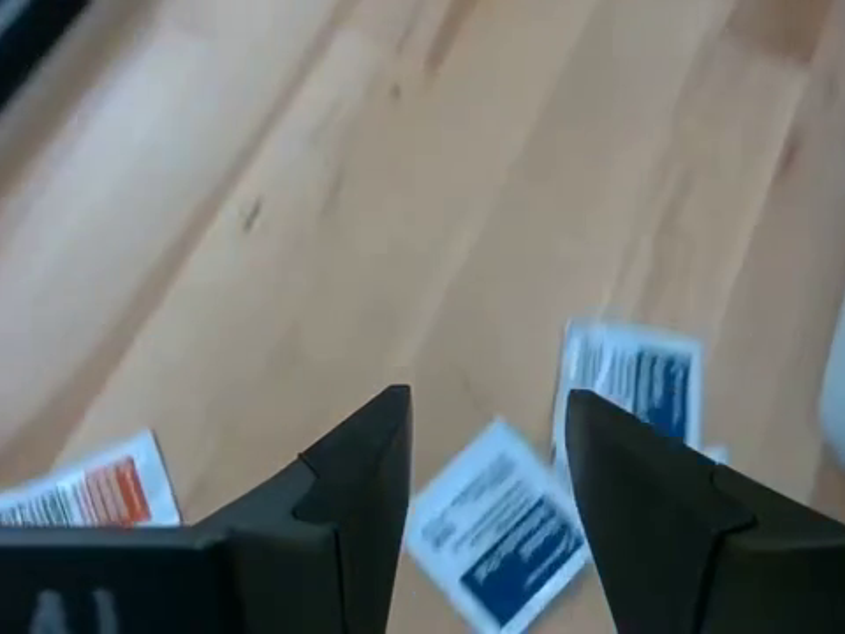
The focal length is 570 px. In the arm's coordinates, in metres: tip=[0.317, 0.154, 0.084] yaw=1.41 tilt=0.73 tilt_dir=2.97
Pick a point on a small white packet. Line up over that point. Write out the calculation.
Small white packet: pixel (497, 545)
Going straight down, the gripper lands at: (478, 474)
Offset right in the picture ≈ 0.006 m
Offset up in the picture ≈ -0.021 m
Picture right, in the arm's axes = (cos(yaw), sin(yaw)) = (cos(1.41), sin(1.41)) = (0.160, 0.987)
Picture up, in the arm's axes = (-sin(yaw), cos(yaw)) = (-0.987, 0.160)
Move = offset right * picture right + offset up * picture up = 0.006 * (0.160, 0.987) + (-0.021) * (-0.987, 0.160) = (0.022, 0.003) m
New position = tip + move = (0.317, 0.154) + (0.022, 0.003) = (0.339, 0.157) m
Distance to move = sqrt(0.022^2 + 0.003^2) = 0.022 m
Lined up to begin with (within 0.02 m)? 0.022 >= 0.02, so no
